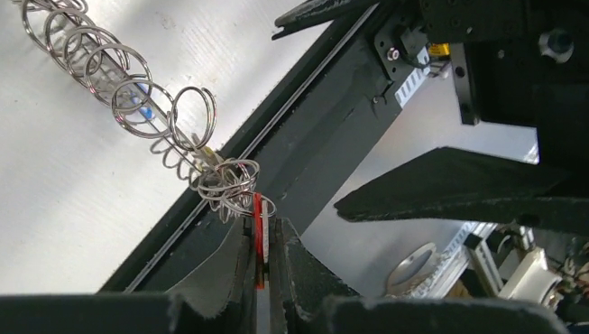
How far away does the red tag at (256, 227) sit from the point where this was shot? Tell me briefly.
It's about 122mm away.
Compared to the point at (547, 32), how much farther from the lens is the point at (55, 289)? Tell me briefly.
by 152mm
Could you tell me how far apart the red tag at (256, 227) and the point at (355, 286) really are? Tell me briefly.
~510mm
Tell me the distance from the viewpoint to the point at (355, 286). Tell me briefly.
Close to 594mm.
Let me check the distance from the point at (547, 32) to the point at (527, 236). Tell me briefly.
I get 816mm.
Farther one, the point at (253, 116) or the point at (380, 122)? Tell me briefly.
The point at (380, 122) is more distant.
Check: the point at (529, 115) nearer than 240mm to camera? (yes/no)
Yes
What's the distance from my viewpoint to the point at (527, 236)? Tell me briefly.
Estimated at 852mm.
